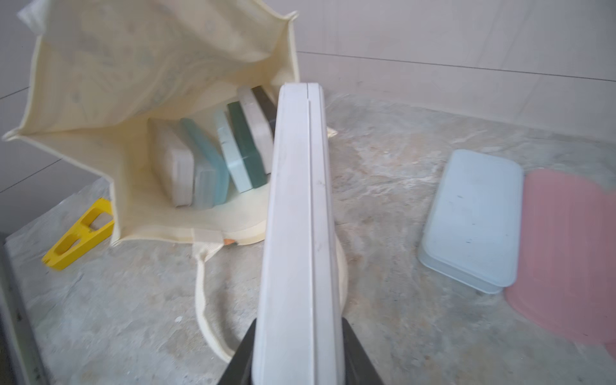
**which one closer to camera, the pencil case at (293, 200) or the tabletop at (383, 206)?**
pencil case

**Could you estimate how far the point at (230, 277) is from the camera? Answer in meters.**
0.298

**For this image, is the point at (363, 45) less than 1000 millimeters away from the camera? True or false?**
true

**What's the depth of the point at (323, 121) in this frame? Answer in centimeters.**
11.7

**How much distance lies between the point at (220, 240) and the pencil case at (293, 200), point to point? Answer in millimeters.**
230

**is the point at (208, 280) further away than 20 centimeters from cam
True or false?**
true

